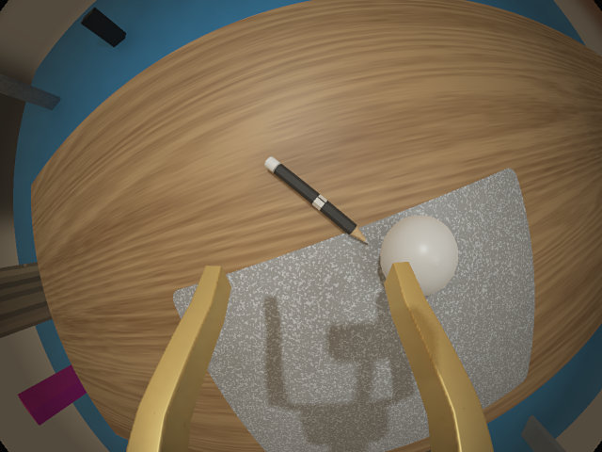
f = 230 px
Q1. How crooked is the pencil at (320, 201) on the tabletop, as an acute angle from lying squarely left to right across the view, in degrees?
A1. 39

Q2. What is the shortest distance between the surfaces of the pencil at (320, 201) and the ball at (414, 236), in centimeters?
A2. 1.2

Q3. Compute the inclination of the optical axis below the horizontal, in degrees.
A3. 84

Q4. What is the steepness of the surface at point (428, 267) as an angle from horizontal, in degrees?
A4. 11

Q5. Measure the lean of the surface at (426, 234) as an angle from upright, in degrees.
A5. 51

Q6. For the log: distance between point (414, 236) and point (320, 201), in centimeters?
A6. 7.3

